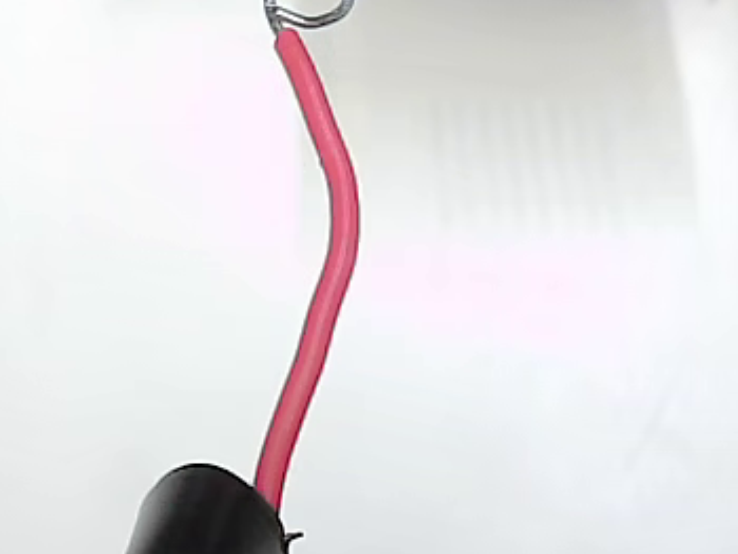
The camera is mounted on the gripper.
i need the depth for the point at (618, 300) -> 31.0 centimeters.
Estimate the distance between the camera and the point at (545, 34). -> 33.6 centimeters.
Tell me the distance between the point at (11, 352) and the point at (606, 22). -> 15.7 centimeters.
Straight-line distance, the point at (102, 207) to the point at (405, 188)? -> 6.7 centimeters.
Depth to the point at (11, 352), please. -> 30.6 centimeters.
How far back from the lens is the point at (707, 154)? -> 32.4 centimeters.
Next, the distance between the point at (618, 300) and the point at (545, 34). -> 6.8 centimeters.
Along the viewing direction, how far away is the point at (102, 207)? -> 32.0 centimeters.
